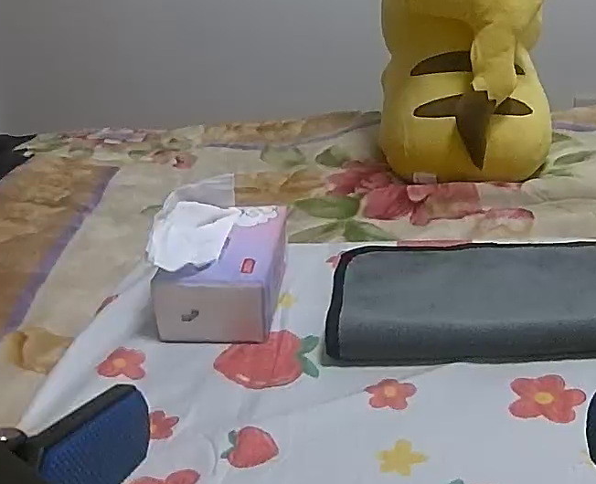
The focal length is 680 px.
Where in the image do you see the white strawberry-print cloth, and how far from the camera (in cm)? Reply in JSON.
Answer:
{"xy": [459, 453], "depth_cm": 40.0}

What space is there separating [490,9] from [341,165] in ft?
1.061

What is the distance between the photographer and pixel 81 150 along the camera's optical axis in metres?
1.041

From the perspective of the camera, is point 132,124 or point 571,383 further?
point 132,124

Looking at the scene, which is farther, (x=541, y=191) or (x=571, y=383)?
(x=541, y=191)

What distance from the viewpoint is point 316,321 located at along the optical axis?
22.00 inches

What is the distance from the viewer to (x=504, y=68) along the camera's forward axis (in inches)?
31.35

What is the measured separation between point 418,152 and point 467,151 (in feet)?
0.216

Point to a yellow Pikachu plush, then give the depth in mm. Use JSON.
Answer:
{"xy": [463, 42], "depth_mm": 828}

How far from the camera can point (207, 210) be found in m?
0.609

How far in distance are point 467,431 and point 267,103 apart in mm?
1590

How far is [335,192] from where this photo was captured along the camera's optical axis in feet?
2.967

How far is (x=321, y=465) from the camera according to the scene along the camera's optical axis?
0.402 meters

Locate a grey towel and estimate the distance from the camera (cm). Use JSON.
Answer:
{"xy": [509, 302], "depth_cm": 53.4}

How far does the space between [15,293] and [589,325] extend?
1.756 ft

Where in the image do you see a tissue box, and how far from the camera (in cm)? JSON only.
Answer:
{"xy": [221, 279], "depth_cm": 52.1}

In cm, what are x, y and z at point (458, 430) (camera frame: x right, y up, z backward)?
(10.2, -12.3, -42.1)

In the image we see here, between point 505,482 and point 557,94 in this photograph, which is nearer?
point 505,482

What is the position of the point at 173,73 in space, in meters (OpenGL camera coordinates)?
(-0.365, 0.481, -1.895)

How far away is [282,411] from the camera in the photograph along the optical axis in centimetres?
45.4

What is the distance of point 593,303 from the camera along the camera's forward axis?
515 mm
